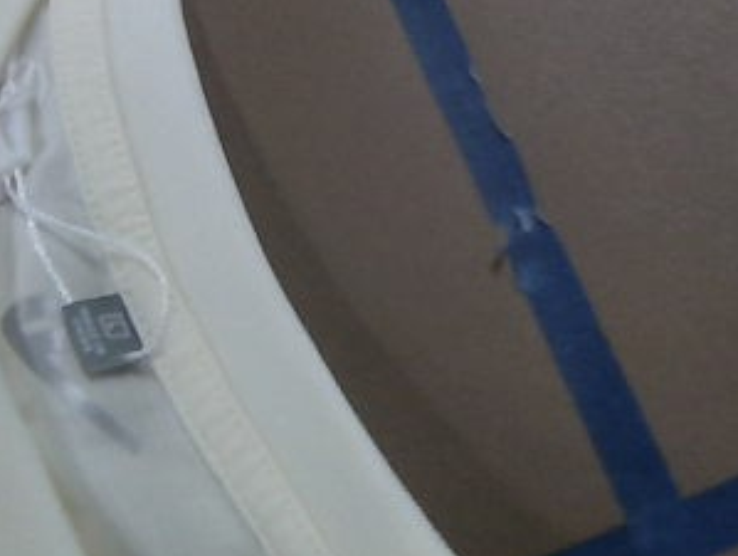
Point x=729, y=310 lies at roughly 19.6 cm from the camera.
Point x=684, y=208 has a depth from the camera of 20.3 cm.
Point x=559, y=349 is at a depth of 20.0 cm.
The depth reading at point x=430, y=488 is 19.7 cm.
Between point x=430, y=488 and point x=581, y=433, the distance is 2.7 cm.
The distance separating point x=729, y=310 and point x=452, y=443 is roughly 5.3 cm.
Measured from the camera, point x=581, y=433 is 19.5 cm away.
